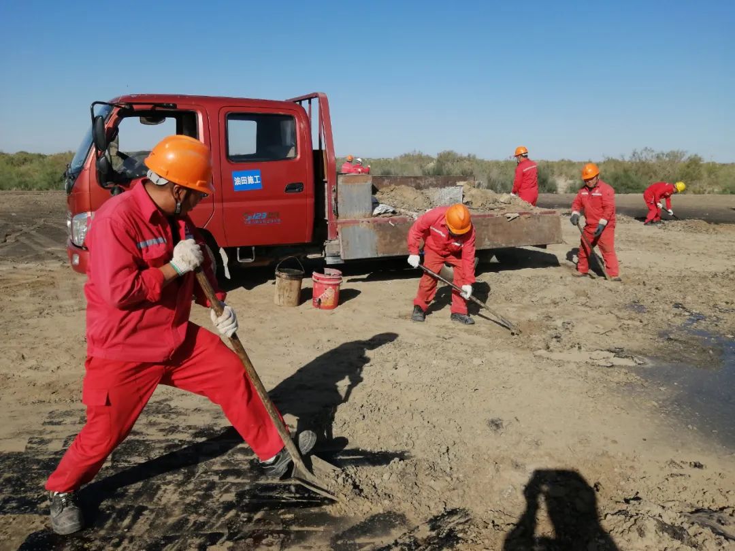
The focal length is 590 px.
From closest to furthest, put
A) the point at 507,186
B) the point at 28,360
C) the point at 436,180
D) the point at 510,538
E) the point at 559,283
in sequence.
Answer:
the point at 510,538
the point at 28,360
the point at 559,283
the point at 436,180
the point at 507,186

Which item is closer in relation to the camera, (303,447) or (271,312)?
(303,447)

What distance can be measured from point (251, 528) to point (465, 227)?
155 inches

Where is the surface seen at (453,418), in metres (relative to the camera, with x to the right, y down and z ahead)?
(0.61, 1.01, 4.16)

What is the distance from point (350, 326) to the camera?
6.23 meters

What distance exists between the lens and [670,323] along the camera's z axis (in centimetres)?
650

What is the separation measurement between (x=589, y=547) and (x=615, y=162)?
3380 centimetres

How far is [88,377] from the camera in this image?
271 centimetres

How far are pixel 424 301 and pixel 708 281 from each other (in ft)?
15.3

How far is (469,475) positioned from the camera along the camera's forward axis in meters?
3.45

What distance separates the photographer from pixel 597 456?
3.67 metres

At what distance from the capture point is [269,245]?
7203mm

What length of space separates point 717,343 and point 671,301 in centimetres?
152

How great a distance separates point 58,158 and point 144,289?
3690 centimetres

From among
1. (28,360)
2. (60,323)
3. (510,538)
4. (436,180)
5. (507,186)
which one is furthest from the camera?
(507,186)

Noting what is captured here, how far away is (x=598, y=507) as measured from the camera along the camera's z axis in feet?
10.4

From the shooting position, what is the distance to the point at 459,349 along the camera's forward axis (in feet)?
18.2

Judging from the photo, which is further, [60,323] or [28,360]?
[60,323]

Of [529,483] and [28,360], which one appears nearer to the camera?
[529,483]

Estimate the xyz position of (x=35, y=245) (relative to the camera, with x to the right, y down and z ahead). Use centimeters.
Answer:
(-581, -53, 1026)

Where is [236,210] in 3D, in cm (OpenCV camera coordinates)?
(-151, -75, 678)

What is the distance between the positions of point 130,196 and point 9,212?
577 inches

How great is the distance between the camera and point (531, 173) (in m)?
9.91
